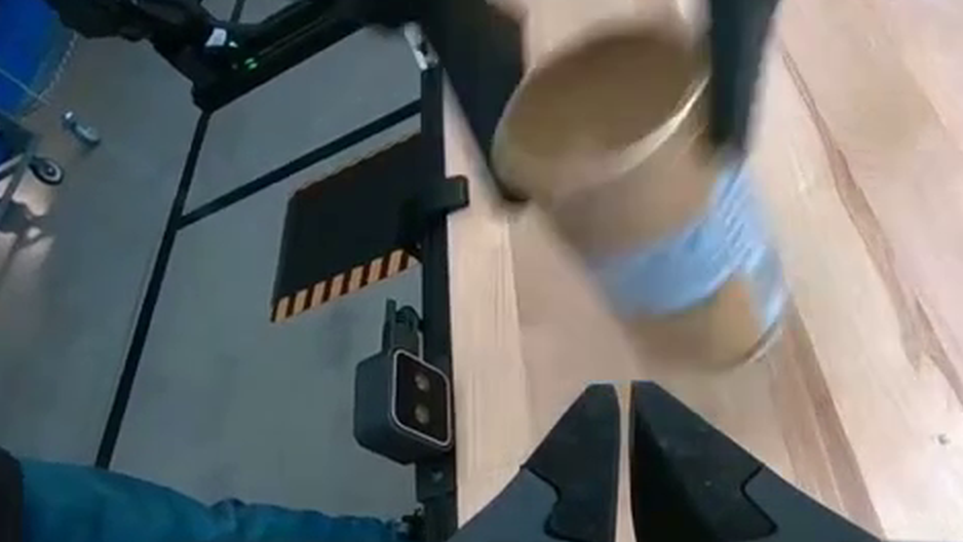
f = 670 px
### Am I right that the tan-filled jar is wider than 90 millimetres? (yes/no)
no

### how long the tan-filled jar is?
108 millimetres

